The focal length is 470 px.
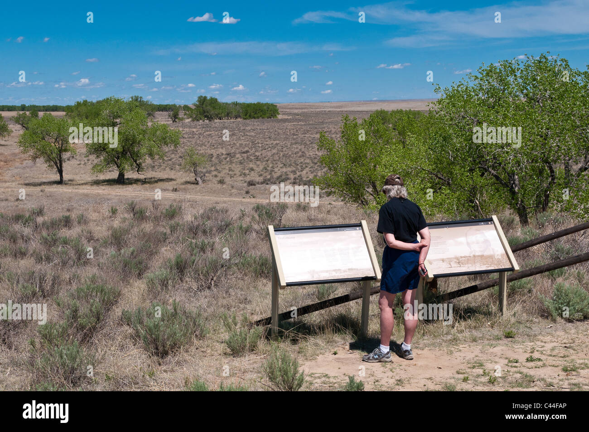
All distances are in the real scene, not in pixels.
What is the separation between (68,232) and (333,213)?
8467 mm

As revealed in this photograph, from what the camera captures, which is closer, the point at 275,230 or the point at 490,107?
the point at 275,230

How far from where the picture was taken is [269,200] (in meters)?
25.7

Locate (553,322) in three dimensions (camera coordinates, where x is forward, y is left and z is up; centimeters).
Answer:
(629, -347, -143)

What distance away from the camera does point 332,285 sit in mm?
8039

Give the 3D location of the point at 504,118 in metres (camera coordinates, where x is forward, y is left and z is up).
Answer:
(12.17, -5.46, 2.53)

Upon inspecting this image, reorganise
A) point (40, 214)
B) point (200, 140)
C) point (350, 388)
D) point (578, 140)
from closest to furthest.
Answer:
point (350, 388), point (578, 140), point (40, 214), point (200, 140)

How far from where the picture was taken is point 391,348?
5684 mm

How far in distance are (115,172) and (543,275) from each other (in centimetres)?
3573

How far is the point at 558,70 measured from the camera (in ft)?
41.7

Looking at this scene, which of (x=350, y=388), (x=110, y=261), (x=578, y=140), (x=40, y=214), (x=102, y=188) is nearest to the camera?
(x=350, y=388)

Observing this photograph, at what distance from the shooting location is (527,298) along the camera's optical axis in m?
6.91

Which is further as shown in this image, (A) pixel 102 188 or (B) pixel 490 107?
(A) pixel 102 188

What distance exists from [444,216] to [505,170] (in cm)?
205

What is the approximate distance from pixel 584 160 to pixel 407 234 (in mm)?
10050

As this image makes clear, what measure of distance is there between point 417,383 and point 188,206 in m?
15.8

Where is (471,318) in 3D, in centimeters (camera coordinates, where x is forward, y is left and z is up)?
(640, -241, -140)

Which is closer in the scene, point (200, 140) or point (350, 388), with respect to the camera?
point (350, 388)

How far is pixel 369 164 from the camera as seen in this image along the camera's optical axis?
1641cm

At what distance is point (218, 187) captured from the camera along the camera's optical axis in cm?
3061

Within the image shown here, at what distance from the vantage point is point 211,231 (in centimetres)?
1275

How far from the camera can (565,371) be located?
4828 mm
